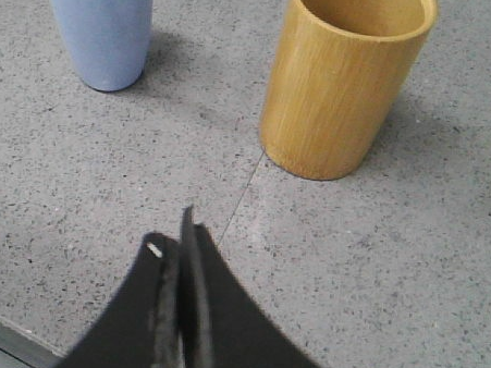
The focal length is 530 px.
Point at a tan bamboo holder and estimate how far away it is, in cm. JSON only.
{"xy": [360, 16], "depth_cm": 35.5}
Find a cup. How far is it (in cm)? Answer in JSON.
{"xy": [103, 27], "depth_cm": 36.8}
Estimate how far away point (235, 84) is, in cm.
44.2
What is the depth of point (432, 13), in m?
0.300
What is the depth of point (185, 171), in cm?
38.6
